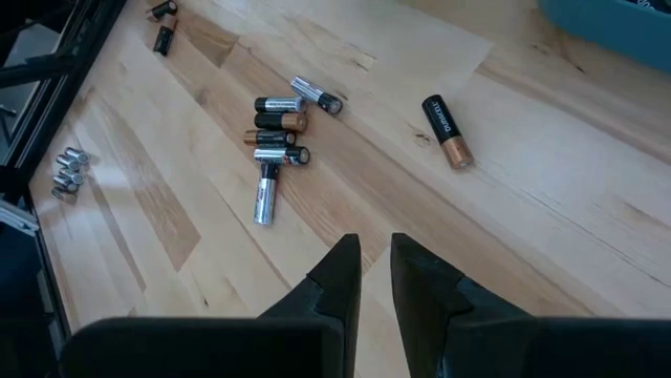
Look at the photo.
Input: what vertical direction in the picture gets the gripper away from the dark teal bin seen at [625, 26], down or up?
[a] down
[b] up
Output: [a]
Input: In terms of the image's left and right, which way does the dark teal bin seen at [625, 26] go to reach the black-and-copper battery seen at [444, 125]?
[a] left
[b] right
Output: [a]
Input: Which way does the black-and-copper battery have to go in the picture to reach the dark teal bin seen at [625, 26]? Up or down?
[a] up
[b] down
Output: [a]
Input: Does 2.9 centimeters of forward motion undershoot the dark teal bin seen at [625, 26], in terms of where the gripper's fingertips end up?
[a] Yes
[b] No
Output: [a]
